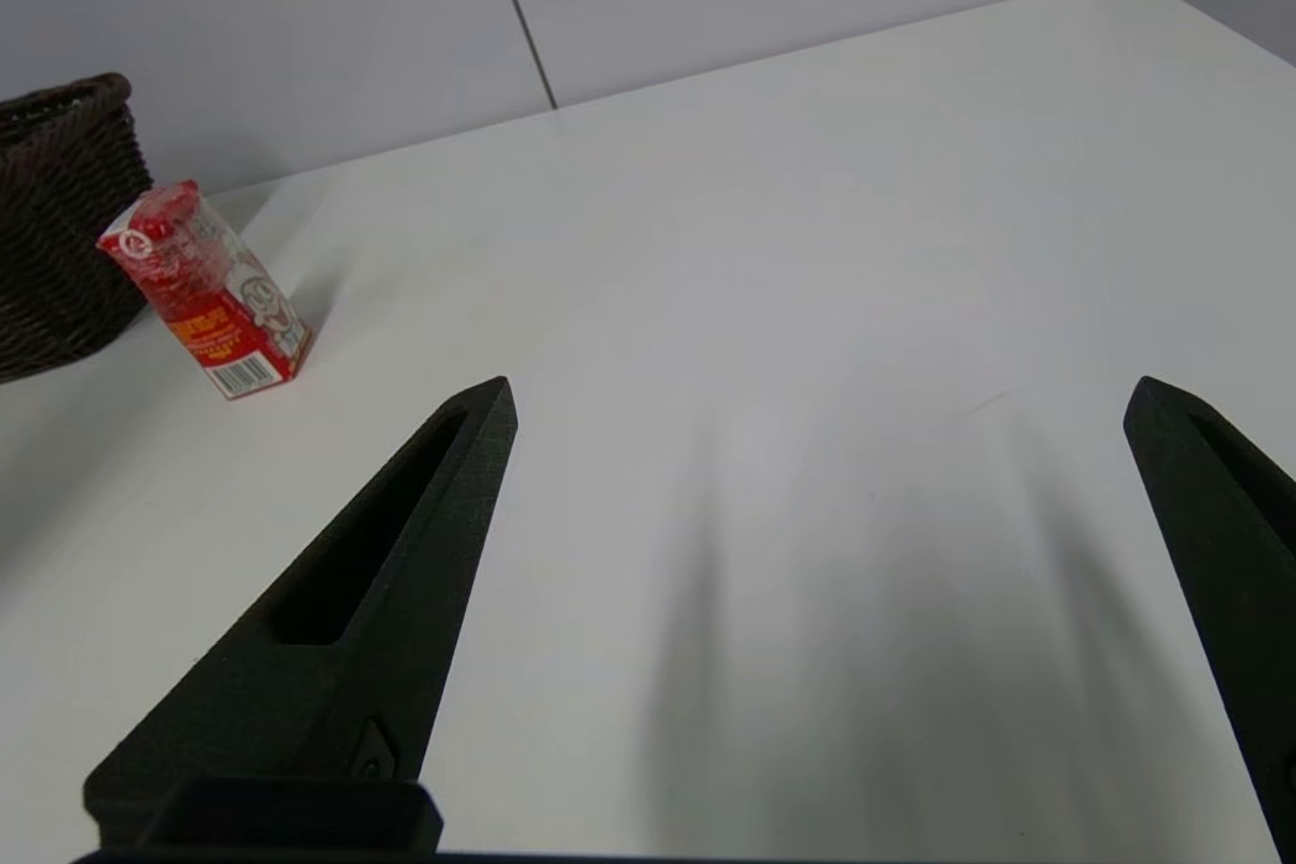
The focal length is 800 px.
- Would pulling the milk to the right bring it closer to the centre of the photo?
- yes
- If the basket at (27, 223) gets towed away from the middle of the image, which side goes last, left or right?
- right
